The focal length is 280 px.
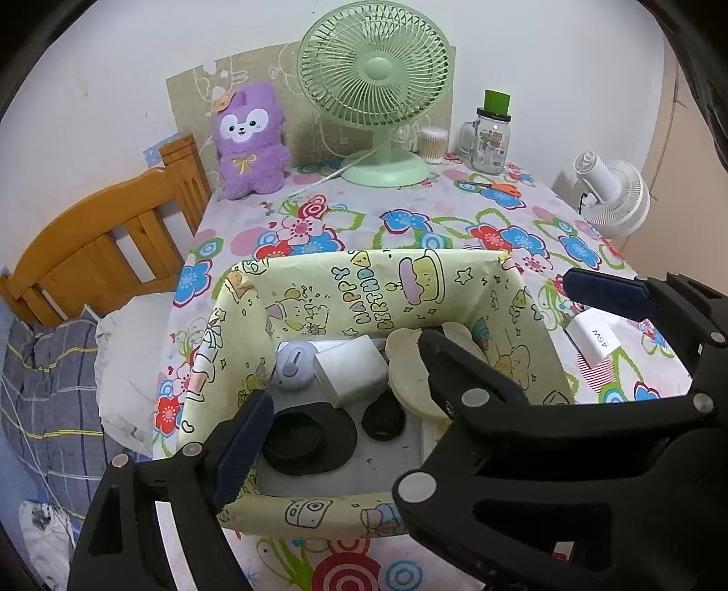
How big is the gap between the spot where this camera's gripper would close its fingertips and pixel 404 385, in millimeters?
55

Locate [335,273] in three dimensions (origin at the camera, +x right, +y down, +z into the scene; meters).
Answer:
(-0.020, -0.029, 0.180)

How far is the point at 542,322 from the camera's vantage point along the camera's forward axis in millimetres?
139

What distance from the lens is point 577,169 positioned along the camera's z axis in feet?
1.815

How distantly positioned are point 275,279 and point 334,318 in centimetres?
5.5

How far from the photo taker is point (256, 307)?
19.0 cm

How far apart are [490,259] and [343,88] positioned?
0.310 meters

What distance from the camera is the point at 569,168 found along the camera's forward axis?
25.97 inches

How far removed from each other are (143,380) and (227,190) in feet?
1.167

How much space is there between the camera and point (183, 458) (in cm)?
6.7

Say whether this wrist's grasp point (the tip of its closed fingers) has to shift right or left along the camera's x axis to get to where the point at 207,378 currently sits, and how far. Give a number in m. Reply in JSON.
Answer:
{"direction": "left", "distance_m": 0.084}

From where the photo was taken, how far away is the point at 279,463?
169 millimetres

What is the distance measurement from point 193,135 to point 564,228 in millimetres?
711

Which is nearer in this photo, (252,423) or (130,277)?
(252,423)

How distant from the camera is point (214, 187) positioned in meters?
0.492

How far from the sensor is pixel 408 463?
178 millimetres

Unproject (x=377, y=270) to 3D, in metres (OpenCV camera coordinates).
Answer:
(0.007, -0.031, 0.182)

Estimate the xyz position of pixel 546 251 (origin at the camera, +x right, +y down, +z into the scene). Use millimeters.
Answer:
(256, -95, 333)

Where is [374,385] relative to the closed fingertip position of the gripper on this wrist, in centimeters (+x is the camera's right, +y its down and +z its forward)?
(0.5, 1.3, 6.4)

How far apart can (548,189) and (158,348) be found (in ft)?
2.594

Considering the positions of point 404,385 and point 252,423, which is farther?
point 404,385

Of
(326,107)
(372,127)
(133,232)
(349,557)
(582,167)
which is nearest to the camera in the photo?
(349,557)

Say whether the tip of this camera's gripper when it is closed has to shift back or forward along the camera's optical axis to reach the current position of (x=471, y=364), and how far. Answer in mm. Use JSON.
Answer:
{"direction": "back", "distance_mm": 52}

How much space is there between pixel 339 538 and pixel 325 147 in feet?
2.043

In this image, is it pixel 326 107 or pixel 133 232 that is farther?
pixel 133 232

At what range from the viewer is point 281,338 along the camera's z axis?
0.230 m

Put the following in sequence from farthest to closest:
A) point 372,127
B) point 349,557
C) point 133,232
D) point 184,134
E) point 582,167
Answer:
point 582,167 → point 133,232 → point 184,134 → point 372,127 → point 349,557
